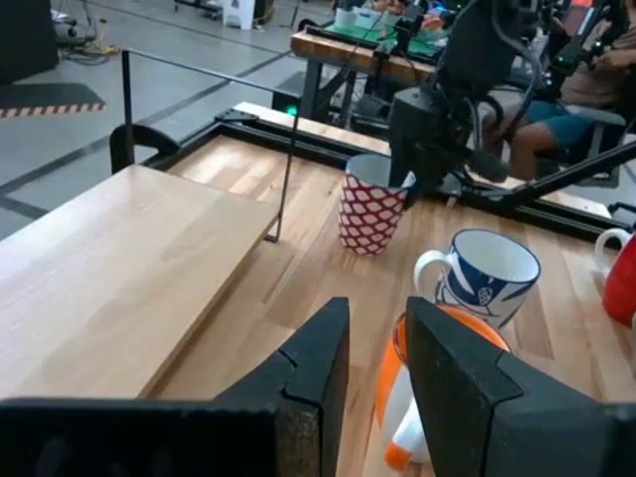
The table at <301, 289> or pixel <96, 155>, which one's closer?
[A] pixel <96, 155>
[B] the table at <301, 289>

[B] the table at <301, 289>

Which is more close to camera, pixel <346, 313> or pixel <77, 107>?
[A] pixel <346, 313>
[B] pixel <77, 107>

[A] pixel <346, 313>

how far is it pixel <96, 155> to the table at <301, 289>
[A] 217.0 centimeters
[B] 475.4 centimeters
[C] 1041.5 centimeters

[A] 217.0 centimeters

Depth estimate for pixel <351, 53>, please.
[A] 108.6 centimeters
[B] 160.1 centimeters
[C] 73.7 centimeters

[B] 160.1 centimeters

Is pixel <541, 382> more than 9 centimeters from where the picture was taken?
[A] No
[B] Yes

[A] No

